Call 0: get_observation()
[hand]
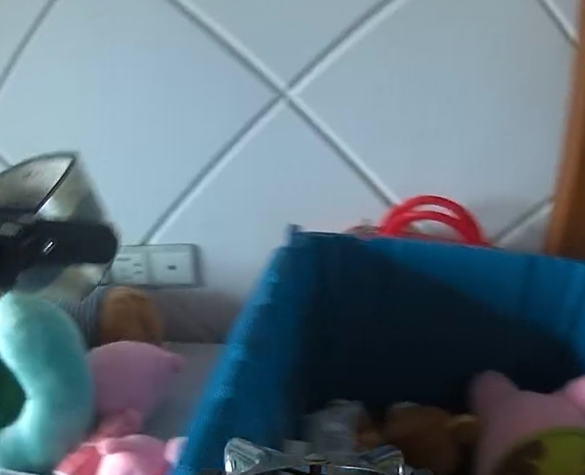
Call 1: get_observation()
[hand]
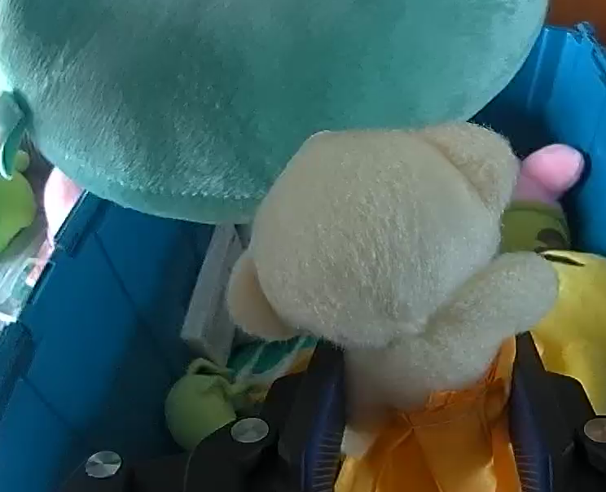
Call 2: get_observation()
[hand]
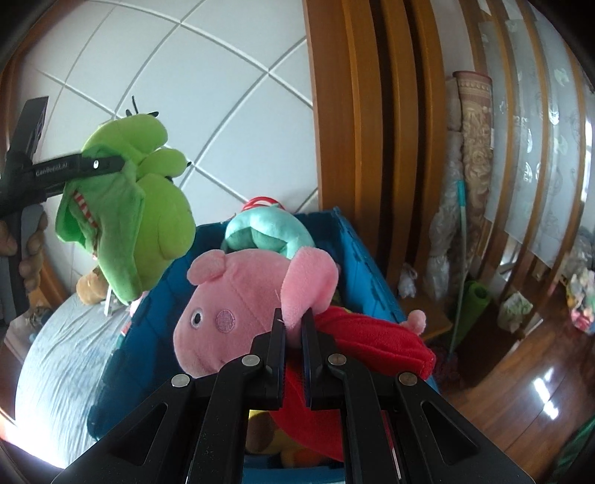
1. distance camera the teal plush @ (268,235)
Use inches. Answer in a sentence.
It's about 18.3 inches away.
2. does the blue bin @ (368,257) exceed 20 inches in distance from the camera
Nope.
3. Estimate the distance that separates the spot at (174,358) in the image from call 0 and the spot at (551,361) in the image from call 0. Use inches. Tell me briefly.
Straight line: 21.4 inches.
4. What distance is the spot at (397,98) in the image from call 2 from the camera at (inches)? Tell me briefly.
Somewhere near 22.0 inches.
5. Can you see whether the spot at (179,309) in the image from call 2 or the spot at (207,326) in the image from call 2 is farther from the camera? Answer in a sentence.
The spot at (179,309) in the image from call 2 lies farther out.
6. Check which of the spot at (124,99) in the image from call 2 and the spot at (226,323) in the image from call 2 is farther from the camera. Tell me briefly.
The spot at (124,99) in the image from call 2.
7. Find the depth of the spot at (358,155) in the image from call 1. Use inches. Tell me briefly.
Approximately 3.5 inches.
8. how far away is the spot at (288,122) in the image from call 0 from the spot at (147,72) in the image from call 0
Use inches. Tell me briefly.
Roughly 9.8 inches.
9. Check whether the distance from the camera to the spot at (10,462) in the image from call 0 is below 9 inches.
Nope.
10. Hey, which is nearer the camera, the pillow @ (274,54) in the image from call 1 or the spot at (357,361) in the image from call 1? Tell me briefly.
the spot at (357,361) in the image from call 1
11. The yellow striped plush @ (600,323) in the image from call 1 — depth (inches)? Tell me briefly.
Estimated at 10.1 inches.
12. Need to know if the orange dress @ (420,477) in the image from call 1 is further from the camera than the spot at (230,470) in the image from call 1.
Yep.
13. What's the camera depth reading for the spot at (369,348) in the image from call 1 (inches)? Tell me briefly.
Approximately 3.6 inches.
